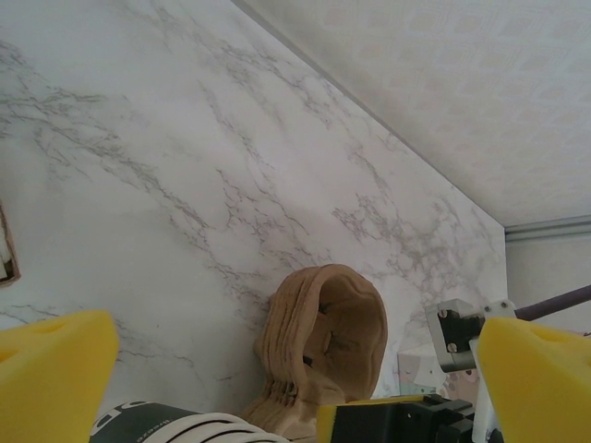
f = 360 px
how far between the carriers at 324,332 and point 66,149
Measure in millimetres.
Best guess: 253 mm.
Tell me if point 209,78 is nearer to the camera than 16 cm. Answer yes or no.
no
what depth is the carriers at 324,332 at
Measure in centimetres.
Close to 33 cm.
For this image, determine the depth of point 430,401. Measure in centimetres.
Point 430,401 sits about 24 cm away.
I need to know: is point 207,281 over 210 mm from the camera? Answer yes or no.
yes
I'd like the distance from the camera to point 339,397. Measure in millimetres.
273 mm or so.
